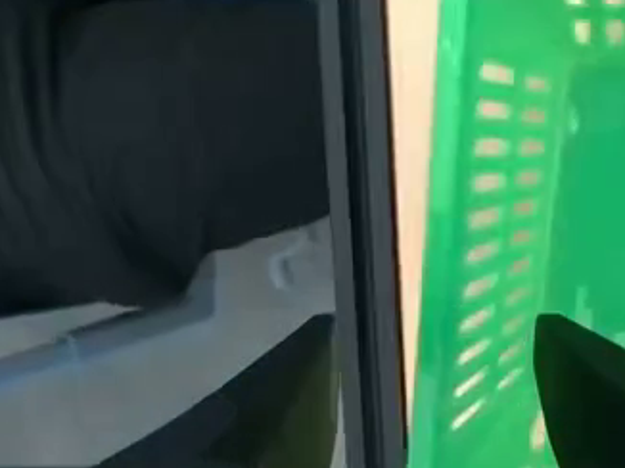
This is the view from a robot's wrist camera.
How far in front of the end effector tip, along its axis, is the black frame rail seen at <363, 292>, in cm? Around 6.0 cm
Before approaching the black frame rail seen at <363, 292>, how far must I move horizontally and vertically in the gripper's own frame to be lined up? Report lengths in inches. Left: 0.7 in, down: 0.8 in
